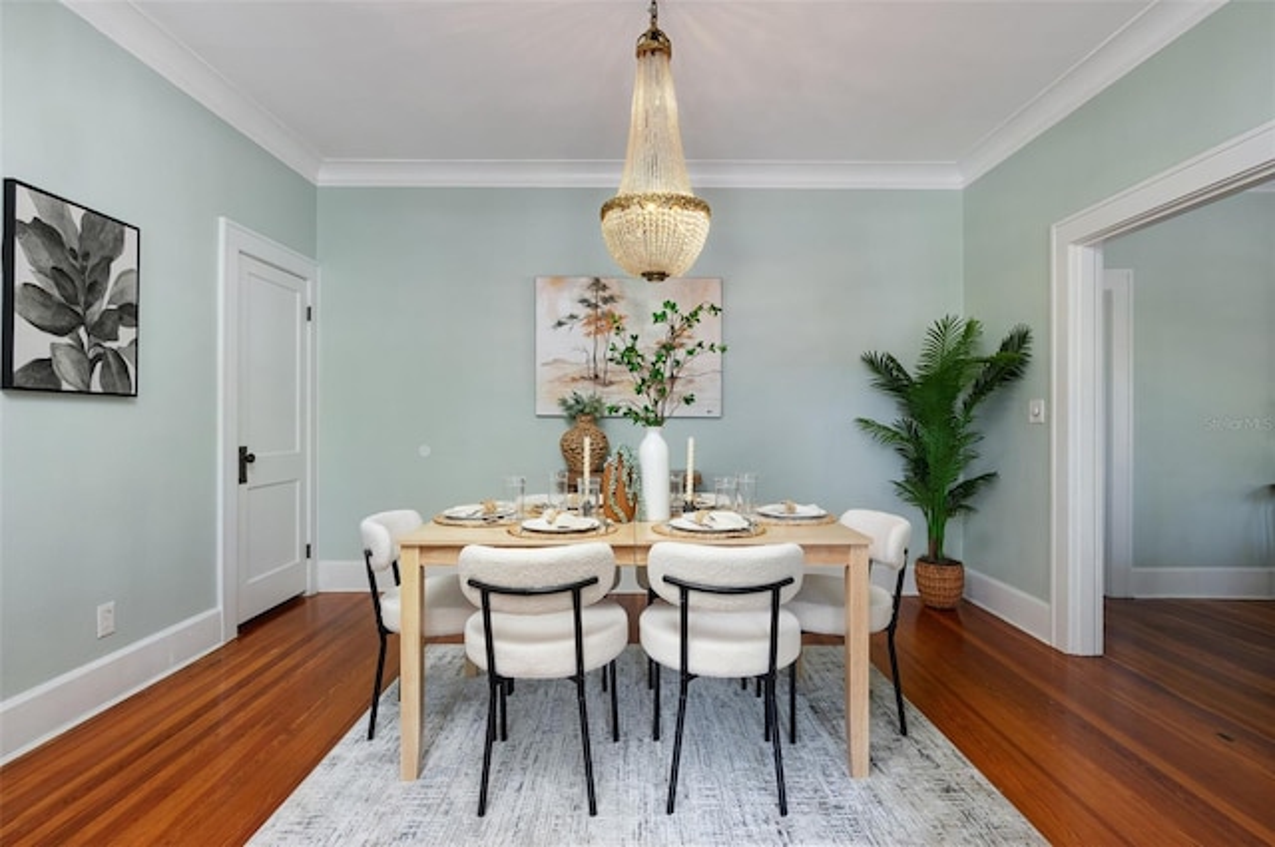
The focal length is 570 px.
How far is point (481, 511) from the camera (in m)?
2.191
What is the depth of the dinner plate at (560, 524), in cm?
198.0
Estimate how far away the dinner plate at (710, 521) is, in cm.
200.5
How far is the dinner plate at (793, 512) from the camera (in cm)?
227.0
